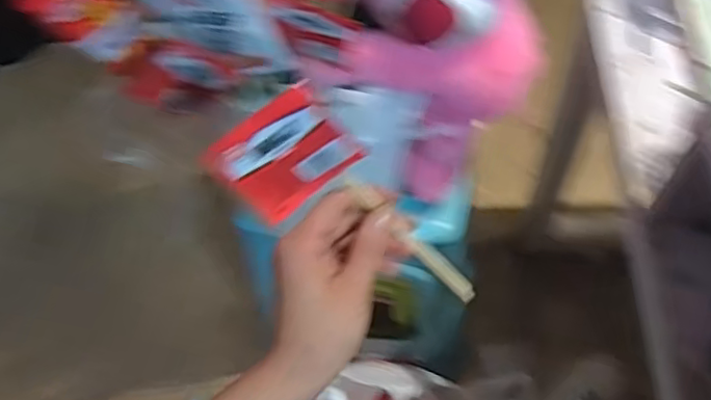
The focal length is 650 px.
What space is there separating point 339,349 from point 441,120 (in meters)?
0.31

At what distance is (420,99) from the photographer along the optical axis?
59.2 centimetres

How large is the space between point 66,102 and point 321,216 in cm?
115.3

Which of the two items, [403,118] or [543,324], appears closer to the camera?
[403,118]

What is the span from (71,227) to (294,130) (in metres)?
1.11

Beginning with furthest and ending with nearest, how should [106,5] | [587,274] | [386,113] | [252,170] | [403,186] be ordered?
[587,274], [403,186], [386,113], [106,5], [252,170]

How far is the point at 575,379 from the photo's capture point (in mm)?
865

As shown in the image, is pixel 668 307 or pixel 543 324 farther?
pixel 543 324

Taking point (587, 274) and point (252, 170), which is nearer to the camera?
point (252, 170)

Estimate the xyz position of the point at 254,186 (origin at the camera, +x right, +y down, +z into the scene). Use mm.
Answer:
(-56, -7, 376)

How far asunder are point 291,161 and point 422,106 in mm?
257

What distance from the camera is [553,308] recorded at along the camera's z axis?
41.87 inches

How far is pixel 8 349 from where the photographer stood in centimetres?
129.1

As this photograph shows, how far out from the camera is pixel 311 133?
0.36 metres

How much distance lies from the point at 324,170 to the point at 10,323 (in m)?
1.14

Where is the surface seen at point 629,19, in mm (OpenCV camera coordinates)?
(286, -189, 670)

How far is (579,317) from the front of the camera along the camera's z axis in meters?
1.04

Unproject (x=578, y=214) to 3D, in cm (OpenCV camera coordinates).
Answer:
(36.3, 2.3, 103.7)

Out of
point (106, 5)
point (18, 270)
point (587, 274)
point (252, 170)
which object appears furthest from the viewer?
point (18, 270)

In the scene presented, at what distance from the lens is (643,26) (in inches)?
26.19

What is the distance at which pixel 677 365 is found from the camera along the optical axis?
0.50 meters

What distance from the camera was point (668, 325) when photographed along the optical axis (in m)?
0.53

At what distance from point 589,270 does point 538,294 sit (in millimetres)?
95
